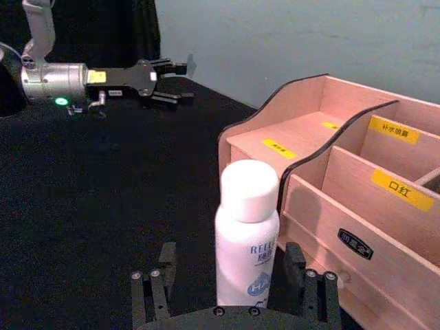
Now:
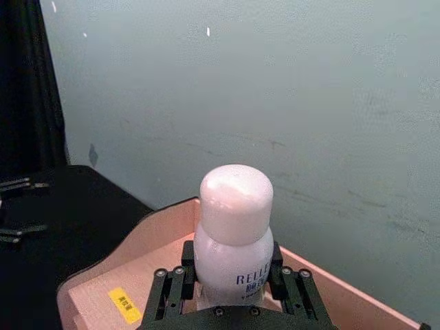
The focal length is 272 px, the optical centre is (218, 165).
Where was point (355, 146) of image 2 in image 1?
out of view
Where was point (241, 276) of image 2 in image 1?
moved
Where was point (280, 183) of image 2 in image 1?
[426, 55]
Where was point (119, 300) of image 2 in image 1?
[273, 146]
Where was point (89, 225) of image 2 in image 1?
[203, 118]
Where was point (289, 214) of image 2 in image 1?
[428, 90]
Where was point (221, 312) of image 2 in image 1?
on the gripper
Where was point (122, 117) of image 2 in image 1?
[229, 17]
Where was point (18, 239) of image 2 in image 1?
[176, 101]
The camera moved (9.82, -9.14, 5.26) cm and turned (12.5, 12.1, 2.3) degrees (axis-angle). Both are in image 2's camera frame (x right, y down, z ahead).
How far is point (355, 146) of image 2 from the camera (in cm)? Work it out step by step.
Same point in image 1: out of view, so can't triangulate
Depth by eye ≈ 29.1 cm
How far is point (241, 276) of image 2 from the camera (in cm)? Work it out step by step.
Same point in image 1: it moved, so can't triangulate
Depth by eye ≈ 12.5 cm
